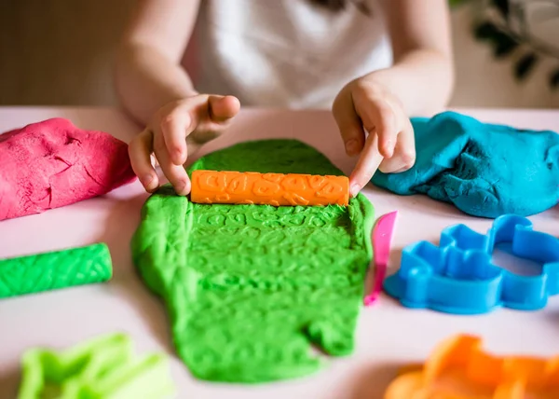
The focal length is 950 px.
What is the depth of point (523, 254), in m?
0.534
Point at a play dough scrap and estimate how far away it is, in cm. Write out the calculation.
Pixel: (257, 270)
Edge pixels: (132, 250), (361, 287)
Apparent size = √((361 − 132)² + (287 − 250)²) = 232 px
True size ≈ 12.0 cm
Depth = focal length × true size / apparent size = 950 × 12.0 / 232 = 49.1 cm
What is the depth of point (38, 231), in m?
0.541
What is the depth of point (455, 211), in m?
0.574
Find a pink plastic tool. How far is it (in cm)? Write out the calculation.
Pixel: (381, 252)
Edge pixels: (370, 304), (388, 213)
Apparent size = √((388 − 370)² + (304 − 213)²) = 93 px
True size ≈ 5.1 cm
Depth = focal length × true size / apparent size = 950 × 5.1 / 93 = 52.1 cm
